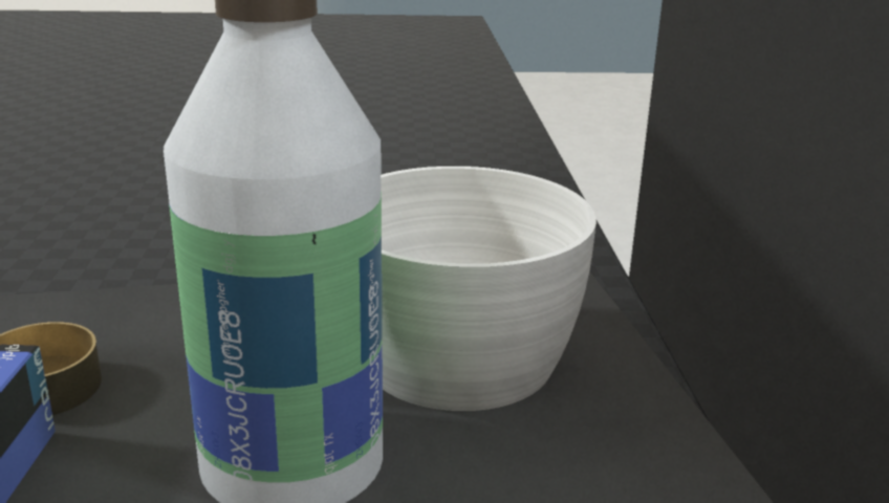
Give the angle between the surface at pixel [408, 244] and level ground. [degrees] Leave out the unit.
81
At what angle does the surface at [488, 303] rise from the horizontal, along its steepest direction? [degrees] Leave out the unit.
87
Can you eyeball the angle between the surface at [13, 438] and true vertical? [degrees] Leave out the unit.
0
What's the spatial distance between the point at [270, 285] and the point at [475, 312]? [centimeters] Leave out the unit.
9.1
